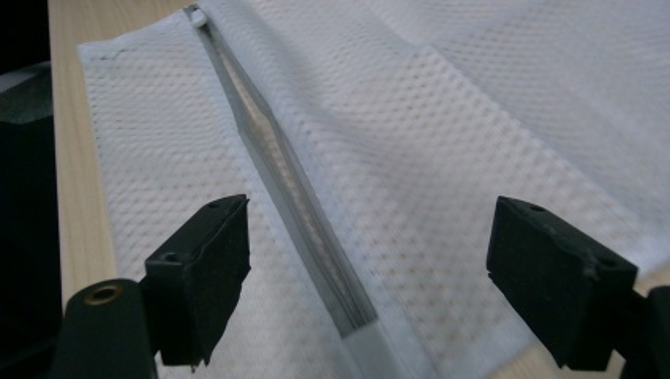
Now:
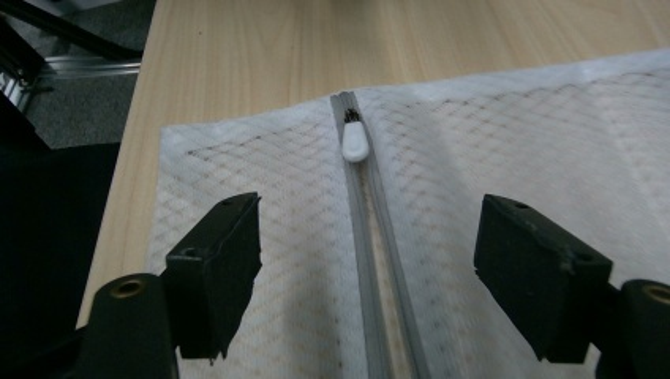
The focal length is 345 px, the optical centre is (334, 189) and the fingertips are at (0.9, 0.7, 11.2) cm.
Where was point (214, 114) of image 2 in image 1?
[108, 31]
